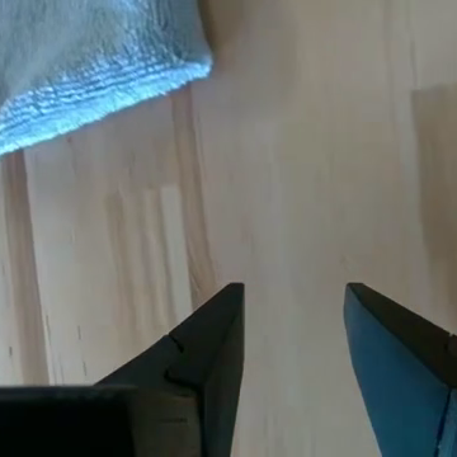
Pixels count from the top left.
Input: Distance and direction, both horizontal and vertical, from the gripper's aim to the light blue towel at x=33, y=65?
A: 10.6 centimetres to the left and 6.3 centimetres up
B: 10.6 centimetres to the right and 6.3 centimetres up
C: 10.6 centimetres to the left and 6.3 centimetres down
D: 10.6 centimetres to the right and 6.3 centimetres down
Output: A
Input: Determine the axial distance between the fingertips and the light blue towel at x=33, y=65.
A: 30.3 centimetres
B: 8.6 centimetres
C: 16.1 centimetres
Output: B
